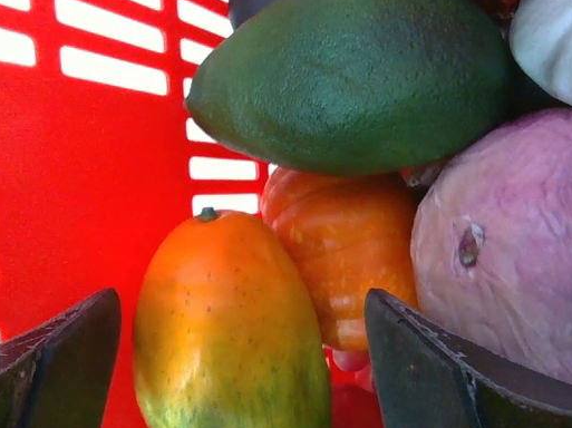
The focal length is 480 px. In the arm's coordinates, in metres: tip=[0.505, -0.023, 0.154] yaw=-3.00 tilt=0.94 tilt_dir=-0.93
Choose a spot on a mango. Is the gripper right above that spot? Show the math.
Mango: pixel (229, 373)
Where the gripper would land: (242, 298)
Offset right in the image ≈ 0.007 m (as if seen from straight overhead; perspective puts the point's pixel left of the landing spot)
Offset up in the image ≈ -0.017 m
Image right, in the arm's axes = (cos(yaw), sin(yaw)) = (cos(-3.00), sin(-3.00)) = (-0.990, -0.141)
Image up, in the arm's axes = (-sin(yaw), cos(yaw)) = (0.141, -0.990)
Move = offset right × image right + offset up × image up = 0.007 × (-0.990, -0.141) + (-0.017) × (0.141, -0.990) = (-0.009, 0.016) m
Goal = tip + move = (0.505, -0.023) + (-0.009, 0.016) = (0.496, -0.007) m
Length of the move = √((-0.009)² + 0.016²) = 0.018 m
Lined up (within 0.02 m)? 0.018 < 0.02, so yes
